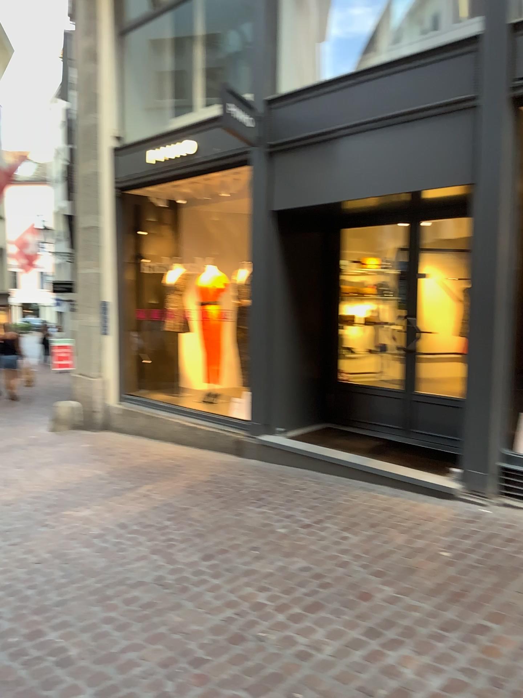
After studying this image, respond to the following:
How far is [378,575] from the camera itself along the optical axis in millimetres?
3053

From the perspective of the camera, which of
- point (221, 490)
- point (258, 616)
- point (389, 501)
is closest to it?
point (258, 616)

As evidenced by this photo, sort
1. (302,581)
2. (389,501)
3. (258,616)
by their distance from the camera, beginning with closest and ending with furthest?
(258,616) → (302,581) → (389,501)

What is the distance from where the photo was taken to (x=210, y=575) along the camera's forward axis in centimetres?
317

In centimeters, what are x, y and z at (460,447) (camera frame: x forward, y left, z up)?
(428, -148, -78)

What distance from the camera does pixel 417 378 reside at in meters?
4.62

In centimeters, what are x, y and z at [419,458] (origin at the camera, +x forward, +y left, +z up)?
(478, -131, -96)

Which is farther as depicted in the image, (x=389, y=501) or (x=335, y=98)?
(x=335, y=98)

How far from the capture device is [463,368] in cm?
416

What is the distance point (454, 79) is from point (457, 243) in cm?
117

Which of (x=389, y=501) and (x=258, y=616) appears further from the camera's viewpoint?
(x=389, y=501)

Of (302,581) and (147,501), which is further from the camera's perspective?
(147,501)

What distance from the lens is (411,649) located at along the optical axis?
7.81 feet

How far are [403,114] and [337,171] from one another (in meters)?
0.72

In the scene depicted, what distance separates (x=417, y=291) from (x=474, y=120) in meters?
1.28

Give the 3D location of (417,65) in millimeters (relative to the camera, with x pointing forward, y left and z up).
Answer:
(4371, -1178, 2076)

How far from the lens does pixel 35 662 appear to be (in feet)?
7.91

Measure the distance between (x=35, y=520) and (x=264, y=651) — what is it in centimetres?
234

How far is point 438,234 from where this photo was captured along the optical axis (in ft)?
14.2

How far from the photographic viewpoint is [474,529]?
3633 millimetres

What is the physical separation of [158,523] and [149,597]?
1050 millimetres

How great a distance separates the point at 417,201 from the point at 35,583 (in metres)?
3.66

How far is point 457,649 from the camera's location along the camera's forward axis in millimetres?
2359
